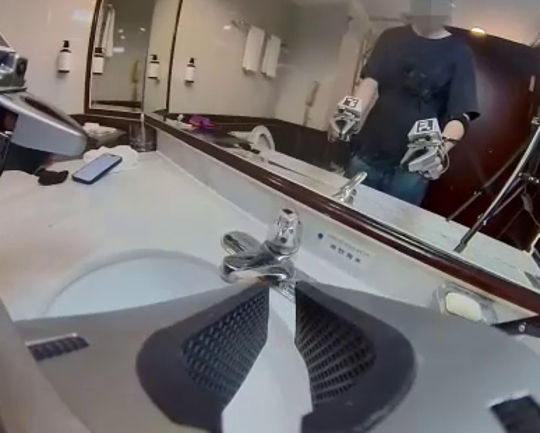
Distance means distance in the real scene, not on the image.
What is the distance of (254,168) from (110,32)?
1.762 metres

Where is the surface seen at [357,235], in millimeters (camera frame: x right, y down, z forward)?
(151, 36, 347)

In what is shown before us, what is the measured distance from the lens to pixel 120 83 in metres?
1.268

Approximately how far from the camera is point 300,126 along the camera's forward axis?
183.7 centimetres

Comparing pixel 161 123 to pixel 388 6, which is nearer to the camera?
pixel 161 123

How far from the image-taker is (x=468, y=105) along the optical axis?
537mm

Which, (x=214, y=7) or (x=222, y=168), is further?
(x=214, y=7)

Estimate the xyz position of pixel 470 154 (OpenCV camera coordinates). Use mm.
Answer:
(1156, -306, 862)

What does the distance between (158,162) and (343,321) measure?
82.0cm

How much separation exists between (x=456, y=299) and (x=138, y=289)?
0.474 m

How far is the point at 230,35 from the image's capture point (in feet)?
3.846

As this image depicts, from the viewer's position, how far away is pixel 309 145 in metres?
1.882

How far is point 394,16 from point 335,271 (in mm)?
2123

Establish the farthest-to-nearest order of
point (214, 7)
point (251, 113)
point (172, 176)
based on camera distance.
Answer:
point (251, 113), point (214, 7), point (172, 176)

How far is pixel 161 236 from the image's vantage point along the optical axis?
405mm

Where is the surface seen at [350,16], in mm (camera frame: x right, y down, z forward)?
(661, -1639, 1166)

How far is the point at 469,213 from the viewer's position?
927 mm

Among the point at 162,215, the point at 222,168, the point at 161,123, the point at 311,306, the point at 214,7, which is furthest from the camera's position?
the point at 214,7

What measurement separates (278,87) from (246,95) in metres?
0.387

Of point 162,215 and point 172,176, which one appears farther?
point 172,176

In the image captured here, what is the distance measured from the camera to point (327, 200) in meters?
0.370

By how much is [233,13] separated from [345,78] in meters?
1.135

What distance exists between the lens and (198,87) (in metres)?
1.268
